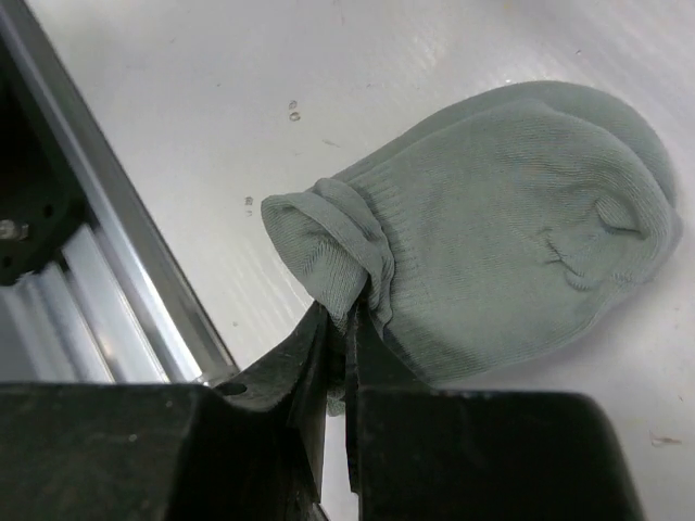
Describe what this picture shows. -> A black gripper is pinching one end of a folded grey-green sock that lies on a pale, smooth surface, with a metal frame at the left.
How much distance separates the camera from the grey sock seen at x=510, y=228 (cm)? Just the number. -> 13.0
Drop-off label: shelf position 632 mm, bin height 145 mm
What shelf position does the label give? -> 632 mm
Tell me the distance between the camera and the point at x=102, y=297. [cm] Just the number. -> 20.4
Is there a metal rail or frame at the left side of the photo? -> Yes, there is.
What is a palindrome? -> A palindrome is a word or phrase that reads the same forwards and backwards, such as "level".
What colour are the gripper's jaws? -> The gripper's jaws are black.
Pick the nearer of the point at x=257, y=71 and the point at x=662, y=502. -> point at x=662, y=502
